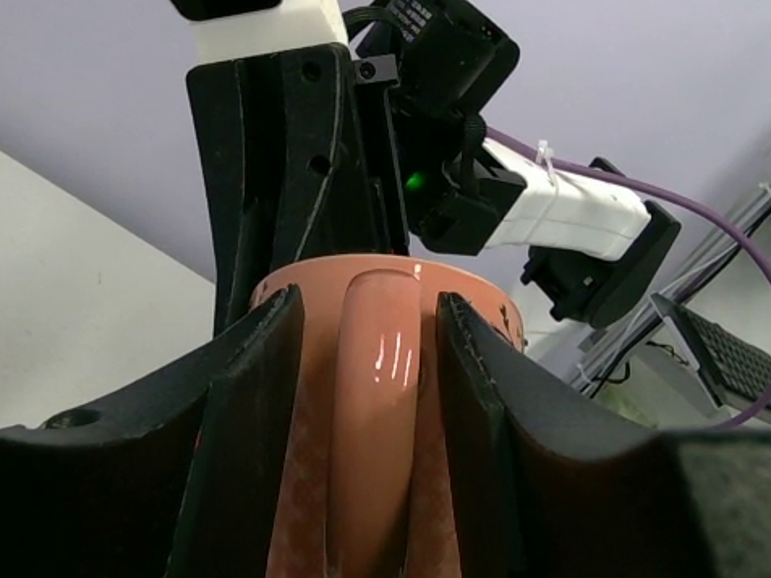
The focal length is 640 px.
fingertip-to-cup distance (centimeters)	5.3
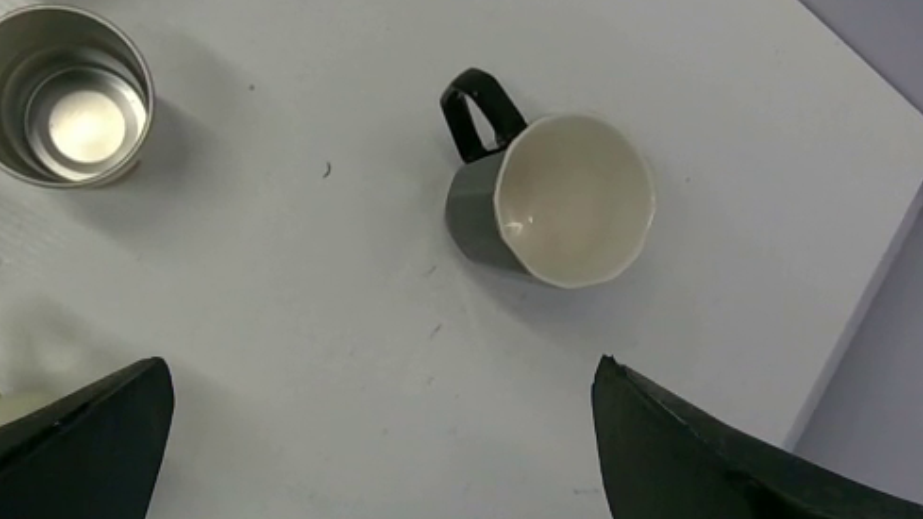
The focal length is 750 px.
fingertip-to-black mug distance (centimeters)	22.9
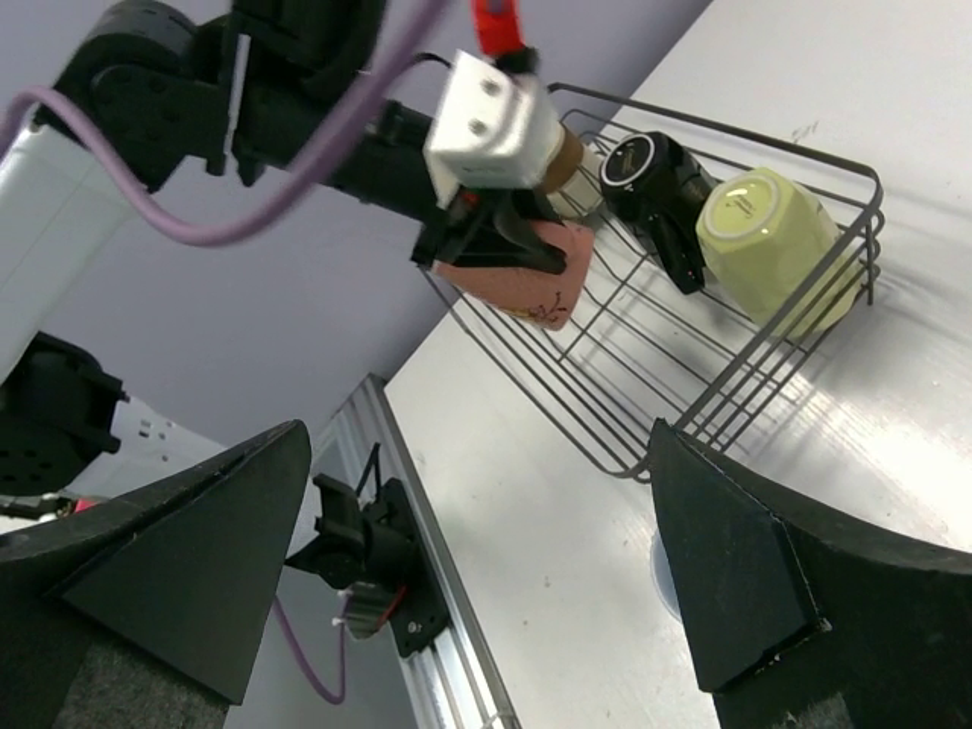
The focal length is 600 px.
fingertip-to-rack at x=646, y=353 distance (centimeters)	42.9
